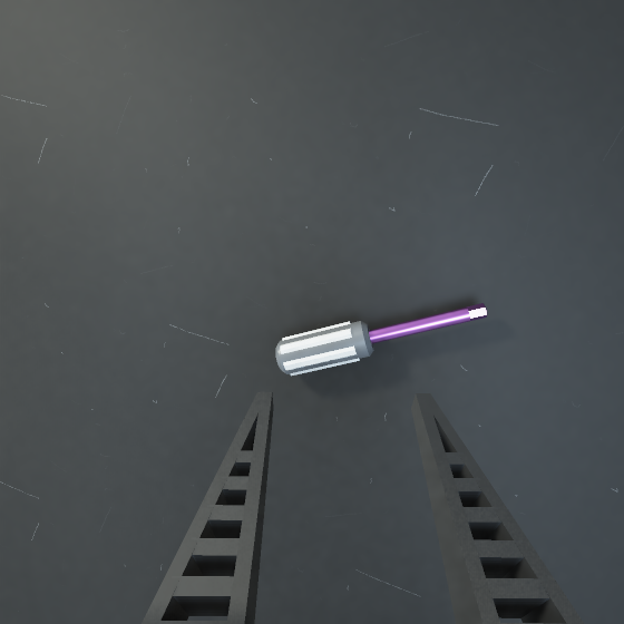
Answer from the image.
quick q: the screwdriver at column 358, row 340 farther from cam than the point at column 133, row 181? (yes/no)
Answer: No
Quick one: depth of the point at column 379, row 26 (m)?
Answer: Approx. 0.230 m
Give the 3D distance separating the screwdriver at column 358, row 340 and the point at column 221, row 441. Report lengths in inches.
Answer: Approx. 5.3 in
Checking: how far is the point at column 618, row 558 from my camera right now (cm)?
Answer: Approx. 23.6 cm
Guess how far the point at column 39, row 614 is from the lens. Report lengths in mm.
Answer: Approx. 331 mm
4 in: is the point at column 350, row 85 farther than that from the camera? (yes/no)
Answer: Yes
